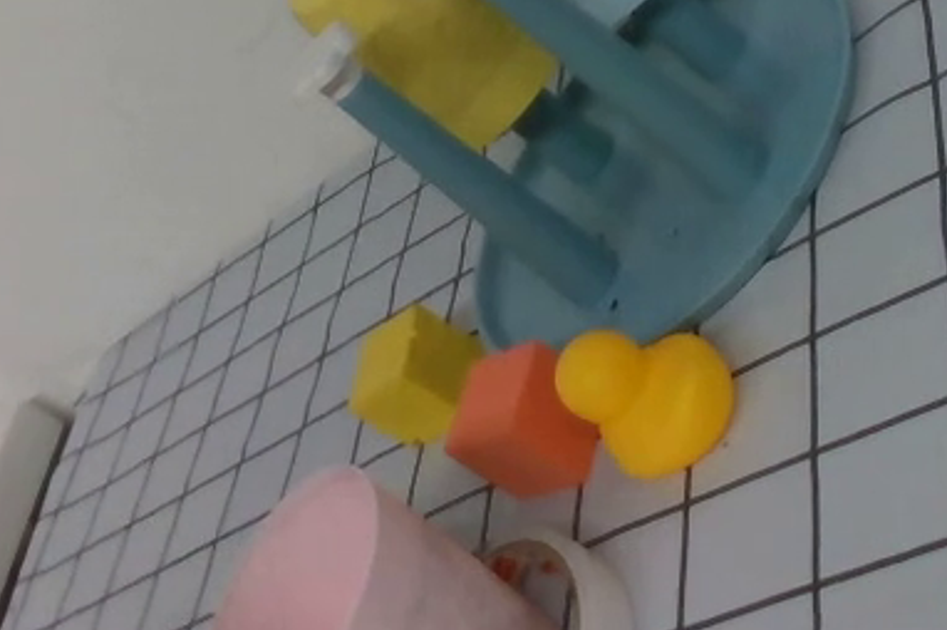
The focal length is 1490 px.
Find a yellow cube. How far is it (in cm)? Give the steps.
Position in the image: (417, 358)
Endpoints: (384, 433), (437, 315)
Size in the image = √((437 − 384)² + (433 − 315)²) = 129 px
Physical size ≈ 5.0 cm
Depth = focal length × physical size / size in the image = 1490 × 5.0 / 129 = 57.8 cm
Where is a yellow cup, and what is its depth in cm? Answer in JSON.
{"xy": [444, 48], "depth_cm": 54.3}
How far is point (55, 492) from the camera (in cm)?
88.7
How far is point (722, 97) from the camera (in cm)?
50.5
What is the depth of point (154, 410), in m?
0.84
